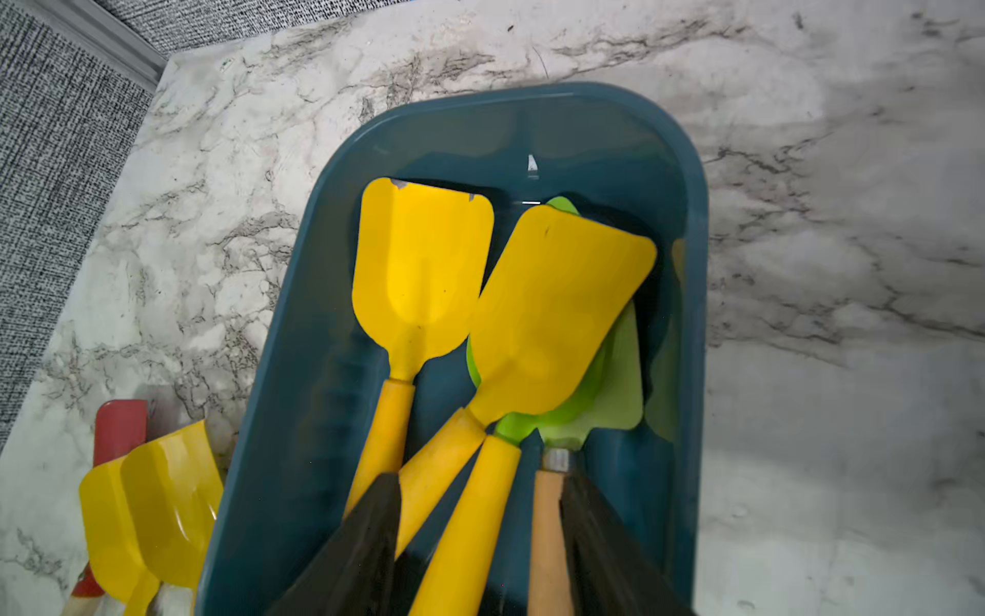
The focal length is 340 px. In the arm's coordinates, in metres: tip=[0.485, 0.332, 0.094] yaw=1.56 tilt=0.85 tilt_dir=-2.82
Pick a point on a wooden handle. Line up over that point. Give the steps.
Wooden handle: pixel (545, 591)
Spot straight below the gripper: (535, 466)
Error right in the picture ~ 0.007 m
Error up in the picture ~ -0.038 m
Picture right, in the arm's axes = (cos(yaw), sin(yaw)) = (cos(1.56), sin(1.56)) = (0.011, 1.000)
Picture up, in the arm's axes = (-sin(yaw), cos(yaw)) = (-1.000, 0.011)
Move = error right * picture right + error up * picture up = 0.007 * (0.011, 1.000) + (-0.038) * (-1.000, 0.011) = (0.038, 0.007) m
Goal = tip + move = (0.485, 0.332) + (0.038, 0.007) = (0.523, 0.339) m
Length of the move = sqrt(0.038**2 + 0.007**2) = 0.039 m
Lined up to begin with (within 0.02 m)? 0.039 >= 0.02, so no
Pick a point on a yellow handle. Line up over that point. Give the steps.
Yellow handle: pixel (449, 593)
Spot straight below the gripper: (535, 466)
Error right in the picture ~ -0.029 m
Error up in the picture ~ -0.041 m
Picture right, in the arm's axes = (cos(yaw), sin(yaw)) = (cos(1.56), sin(1.56)) = (0.011, 1.000)
Picture up, in the arm's axes = (-sin(yaw), cos(yaw)) = (-1.000, 0.011)
Move = error right * picture right + error up * picture up = -0.029 * (0.011, 1.000) + (-0.041) * (-1.000, 0.011) = (0.041, -0.029) m
Goal = tip + move = (0.485, 0.332) + (0.041, -0.029) = (0.526, 0.303) m
Length of the move = sqrt(0.041**2 + (-0.029)**2) = 0.050 m
Lined up to begin with (within 0.02 m)? 0.050 >= 0.02, so no
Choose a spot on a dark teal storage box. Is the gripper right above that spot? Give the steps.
Dark teal storage box: pixel (261, 535)
Spot straight below the gripper: (535, 466)
Error right in the picture ~ -0.105 m
Error up in the picture ~ -0.025 m
Picture right, in the arm's axes = (cos(yaw), sin(yaw)) = (cos(1.56), sin(1.56)) = (0.011, 1.000)
Picture up, in the arm's axes = (-sin(yaw), cos(yaw)) = (-1.000, 0.011)
Move = error right * picture right + error up * picture up = -0.105 * (0.011, 1.000) + (-0.025) * (-1.000, 0.011) = (0.024, -0.105) m
Goal = tip + move = (0.485, 0.332) + (0.024, -0.105) = (0.509, 0.227) m
Length of the move = sqrt(0.024**2 + (-0.105)**2) = 0.108 m
Lined up (within 0.02 m)? 0.108 >= 0.02, so no
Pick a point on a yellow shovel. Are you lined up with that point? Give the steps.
Yellow shovel: pixel (426, 227)
Spot straight below the gripper: (535, 466)
Error right in the picture ~ -0.044 m
Error up in the picture ~ 0.107 m
Picture right, in the arm's axes = (cos(yaw), sin(yaw)) = (cos(1.56), sin(1.56)) = (0.011, 1.000)
Picture up, in the arm's axes = (-sin(yaw), cos(yaw)) = (-1.000, 0.011)
Move = error right * picture right + error up * picture up = -0.044 * (0.011, 1.000) + 0.107 * (-1.000, 0.011) = (-0.107, -0.043) m
Goal = tip + move = (0.485, 0.332) + (-0.107, -0.043) = (0.378, 0.289) m
Length of the move = sqrt((-0.107)**2 + (-0.043)**2) = 0.115 m
Lined up (within 0.02 m)? 0.115 >= 0.02, so no
